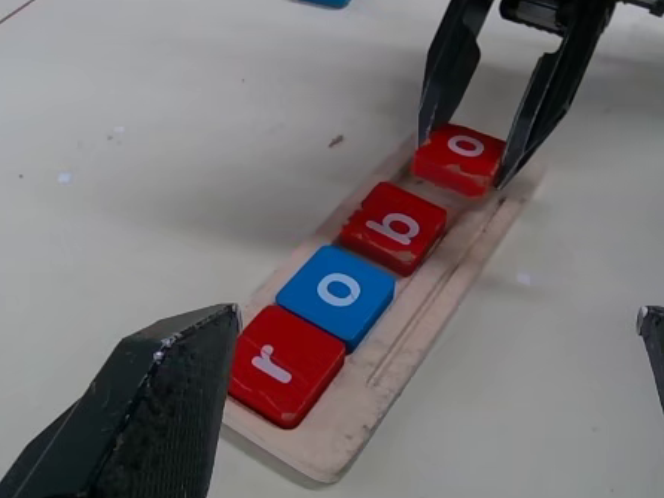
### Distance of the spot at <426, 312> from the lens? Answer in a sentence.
I'd estimate 20.2 centimetres.

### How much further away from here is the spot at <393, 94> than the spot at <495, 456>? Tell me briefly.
by 12.6 centimetres

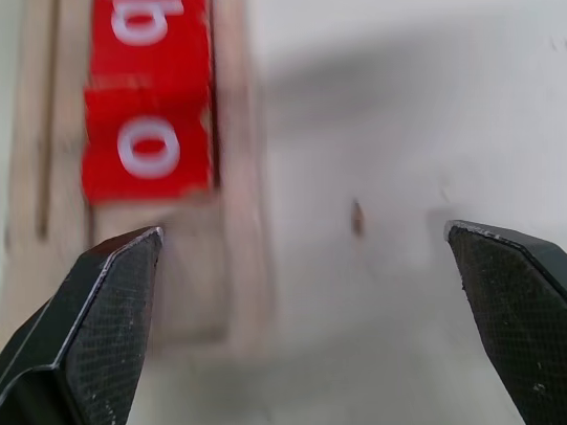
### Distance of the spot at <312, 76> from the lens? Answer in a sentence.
I'd estimate 12.1 centimetres.

